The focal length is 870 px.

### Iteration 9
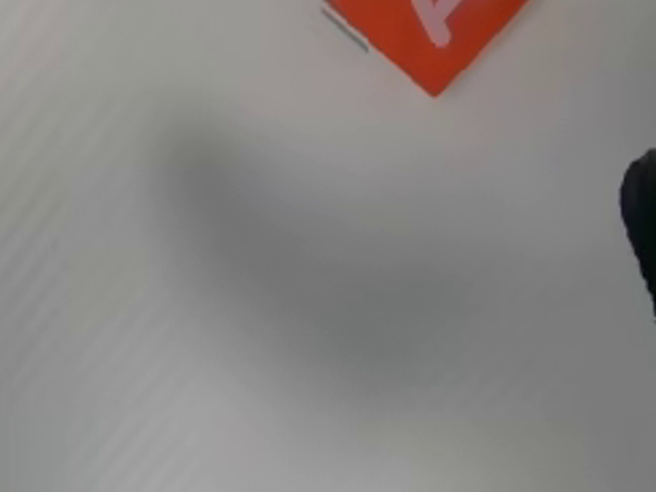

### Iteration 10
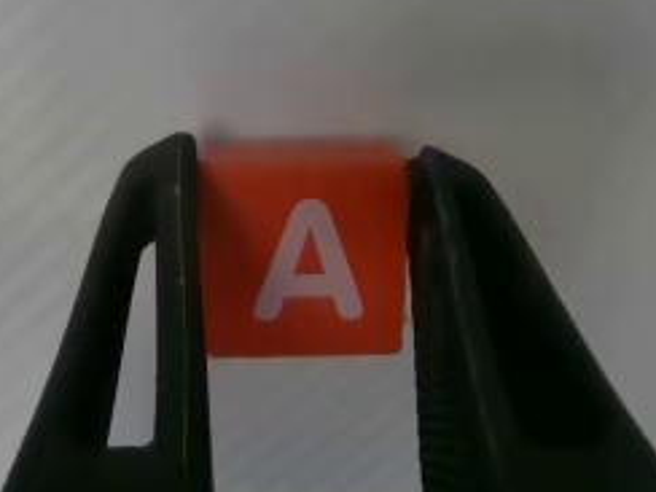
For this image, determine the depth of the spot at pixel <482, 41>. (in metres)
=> About 0.135 m.
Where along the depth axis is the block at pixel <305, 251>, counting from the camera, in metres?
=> About 0.123 m.
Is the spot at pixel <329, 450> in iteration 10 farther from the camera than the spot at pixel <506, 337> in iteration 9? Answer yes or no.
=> No.
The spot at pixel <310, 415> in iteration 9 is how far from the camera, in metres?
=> About 0.210 m.
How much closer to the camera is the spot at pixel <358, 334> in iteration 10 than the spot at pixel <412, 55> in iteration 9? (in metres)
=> 0.042 m.
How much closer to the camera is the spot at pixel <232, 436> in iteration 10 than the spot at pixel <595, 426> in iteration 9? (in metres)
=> 0.063 m.
